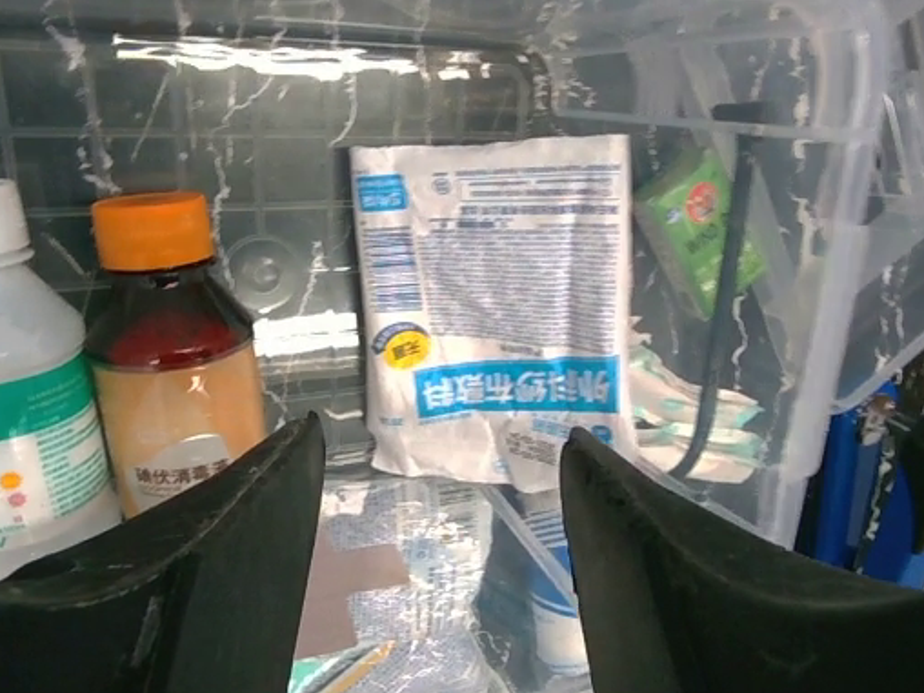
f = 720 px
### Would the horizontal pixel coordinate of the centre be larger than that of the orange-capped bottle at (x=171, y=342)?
yes

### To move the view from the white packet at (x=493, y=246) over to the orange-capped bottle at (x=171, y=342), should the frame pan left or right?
left

